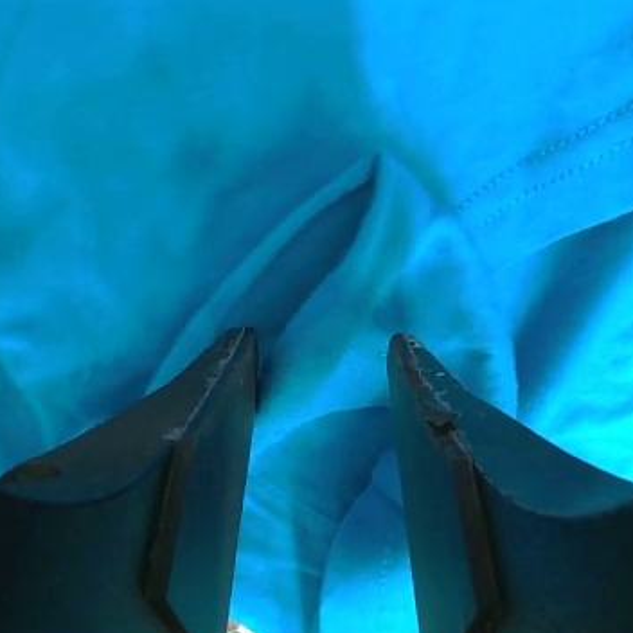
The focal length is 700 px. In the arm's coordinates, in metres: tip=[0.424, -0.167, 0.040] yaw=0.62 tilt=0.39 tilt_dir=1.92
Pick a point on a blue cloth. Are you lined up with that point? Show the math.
Blue cloth: pixel (538, 101)
Going straight down, the gripper lands at: (319, 333)
Error right in the image: about 0.048 m
Error up in the image: about 0.048 m
Image right, in the arm's axes = (cos(yaw), sin(yaw)) = (cos(0.62), sin(0.62)) = (0.814, 0.581)
Image up, in the arm's axes = (-sin(yaw), cos(yaw)) = (-0.581, 0.814)
Move = error right * image right + error up * image up = 0.048 * (0.814, 0.581) + 0.048 * (-0.581, 0.814) = (0.011, 0.067) m
Goal = tip + move = (0.424, -0.167) + (0.011, 0.067) = (0.435, -0.100) m
Distance to move = sqrt(0.011^2 + 0.067^2) = 0.068 m
Lined up (within 0.02 m)? 0.068 >= 0.02, so no
